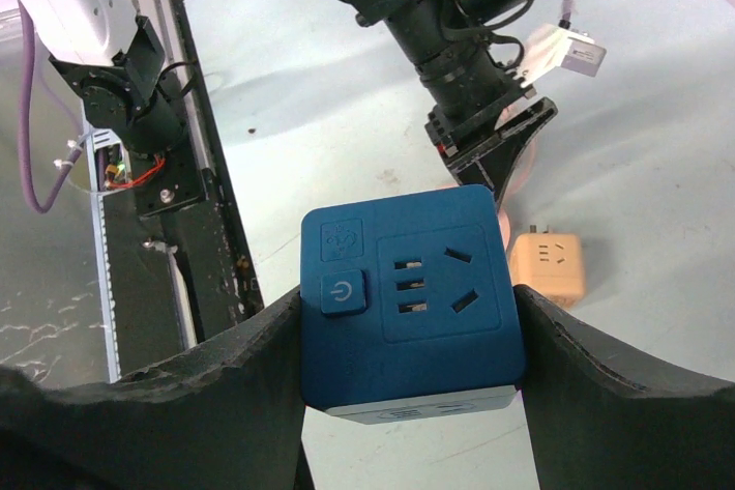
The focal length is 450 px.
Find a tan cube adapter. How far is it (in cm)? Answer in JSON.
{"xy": [548, 269], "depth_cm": 38.4}
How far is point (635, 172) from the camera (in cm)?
49.2
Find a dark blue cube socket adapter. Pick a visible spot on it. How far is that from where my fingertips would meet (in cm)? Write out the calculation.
Where the fingertips would meet: pixel (413, 295), depth: about 14.9 cm
Dark blue cube socket adapter: pixel (413, 349), depth: about 11.3 cm
Forward = object depth - fingertip depth = 11.3 - 14.9 = -3.6 cm
Right of the fingertips: about 0.0 cm
Down from the fingertips: about 0.9 cm
Straight-line distance = sqrt(forward^2 + right^2 + down^2) = sqrt((-3.6)^2 + 0.0^2 + 0.9^2) = 3.7 cm
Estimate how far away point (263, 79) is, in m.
0.56
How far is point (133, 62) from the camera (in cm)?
39.2
